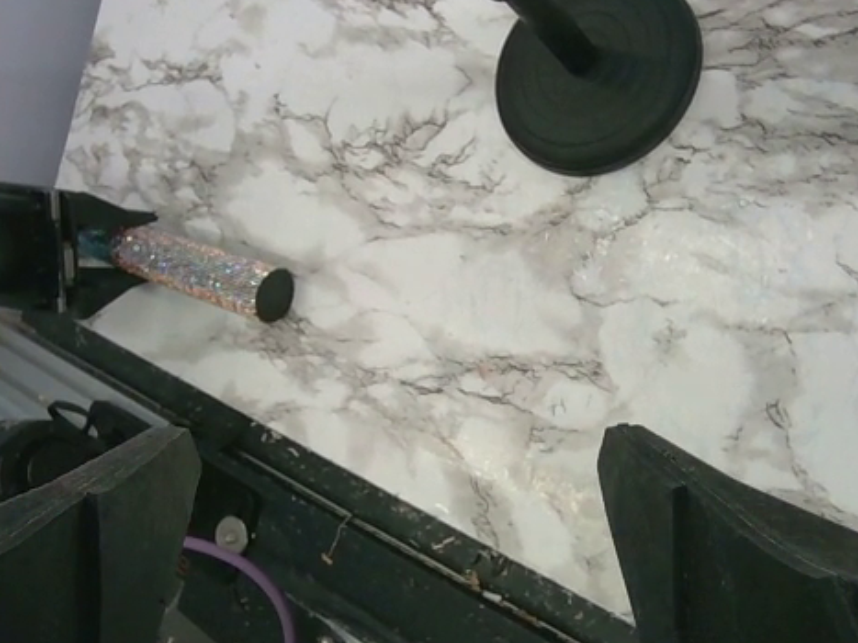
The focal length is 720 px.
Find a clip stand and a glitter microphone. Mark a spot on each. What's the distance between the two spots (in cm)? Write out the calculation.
Clip stand: pixel (601, 54), depth: about 37.1 cm
Glitter microphone: pixel (247, 287), depth: about 46.2 cm
Offset in the image plane: about 23.4 cm
Depth offset = 46.2 - 37.1 = 9.1 cm
Distance = sqrt(offset in the image plane^2 + depth offset^2) = sqrt(23.4^2 + 9.1^2) = 25.1 cm
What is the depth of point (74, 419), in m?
0.611
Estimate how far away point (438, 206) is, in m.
0.436
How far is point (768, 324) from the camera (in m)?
0.336
